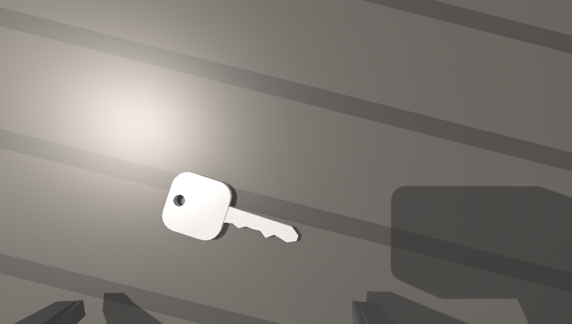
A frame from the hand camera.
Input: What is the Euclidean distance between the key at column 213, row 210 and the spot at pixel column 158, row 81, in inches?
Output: 2.0
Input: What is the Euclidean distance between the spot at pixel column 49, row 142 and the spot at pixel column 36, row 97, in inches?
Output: 0.7
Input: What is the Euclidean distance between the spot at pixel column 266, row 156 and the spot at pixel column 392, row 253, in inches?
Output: 2.2
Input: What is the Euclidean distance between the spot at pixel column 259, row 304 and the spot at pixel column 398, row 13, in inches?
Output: 4.5
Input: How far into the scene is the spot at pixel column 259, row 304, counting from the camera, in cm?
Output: 10.1
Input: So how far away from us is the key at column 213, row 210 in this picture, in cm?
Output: 9.9
